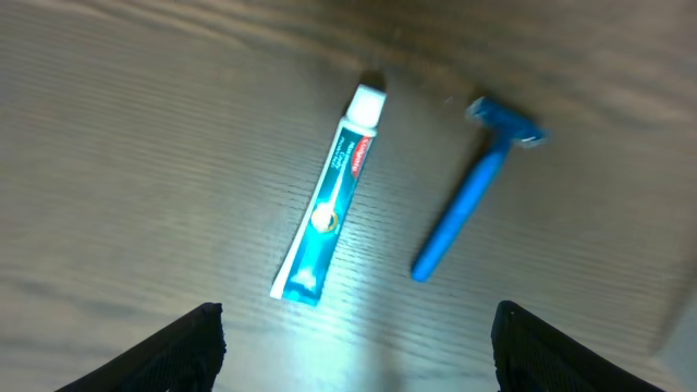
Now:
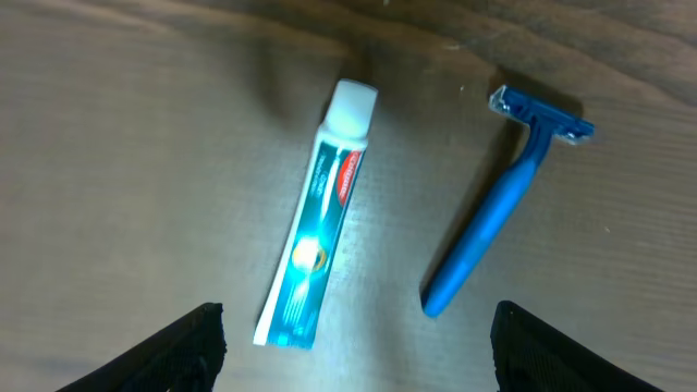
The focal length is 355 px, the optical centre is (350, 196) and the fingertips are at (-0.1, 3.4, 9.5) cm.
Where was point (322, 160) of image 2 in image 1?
[342, 141]
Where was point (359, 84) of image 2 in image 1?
[373, 88]
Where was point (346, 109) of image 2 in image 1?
[363, 105]
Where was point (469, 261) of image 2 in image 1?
[450, 233]
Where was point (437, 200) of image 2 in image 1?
[425, 186]
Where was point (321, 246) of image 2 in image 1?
[335, 211]
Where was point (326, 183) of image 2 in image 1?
[343, 159]
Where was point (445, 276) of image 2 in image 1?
[431, 246]
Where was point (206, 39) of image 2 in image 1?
[264, 51]
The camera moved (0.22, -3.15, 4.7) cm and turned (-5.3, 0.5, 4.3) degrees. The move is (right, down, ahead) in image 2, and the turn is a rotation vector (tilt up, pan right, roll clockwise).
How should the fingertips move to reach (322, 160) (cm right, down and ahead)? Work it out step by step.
Same point in image 1: (342, 141)
Lens distortion: small
With the camera's turn undone = (342, 141) rotated by (5.3, -0.5, -4.3) degrees = (333, 108)
Parallax in y = 108 − 160 = -52 px
Pixels from centre = 108 − 196 = -88 px
Depth = (focal length × move down − pixels from centre × move ahead) / parallax = (355 × (-3.15) − (-88) × 4.7) / (-52) = (-1118.25 − (-413.6)) / (-52) = -704.65 / (-52) = 13.6 cm
Right of the camera = (x − centre x) × depth / focal length = (322 − 350) × 13.6 / 355 = -1.1 cm
Down from the camera = (y − centre y) × depth / focal length = (160 − 196) × 13.6 / 355 = -1.4 cm
From the fingertips = (right, down, depth) − fingertips = (-1.1, -1.4, 13.6) − (-0.1, 3.4, 9.5) = (-1.0, -4.8, 4.1) cm
If I closed now, would that point be between the fingertips? no
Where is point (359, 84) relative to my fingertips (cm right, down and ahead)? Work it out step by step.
Same point in image 1: (373, 88)
Lens distortion: small
With the camera's turn undone = (373, 88) rotated by (5.3, -0.5, -4.3) degrees = (361, 50)
Parallax in y = 50 − 84 = -34 px
Pixels from centre = 50 − 196 = -146 px
Depth = (focal length × move down − pixels from centre × move ahead) / parallax = (355 × (-3.15) − (-146) × 4.7) / (-34) = (-1118.25 − (-686.2)) / (-34) = -432.05 / (-34) = 12.7 cm
Right of the camera = (x − centre x) × depth / focal length = (359 − 350) × 12.7 / 355 = 0.3 cm
Down from the camera = (y − centre y) × depth / focal length = (84 − 196) × 12.7 / 355 = -4.0 cm
From the fingertips = (right, down, depth) − fingertips = (0.3, -4.0, 12.7) − (-0.1, 3.4, 9.5) = (0.4, -7.4, 3.2) cm
If I closed now, would that point be between the fingertips? no
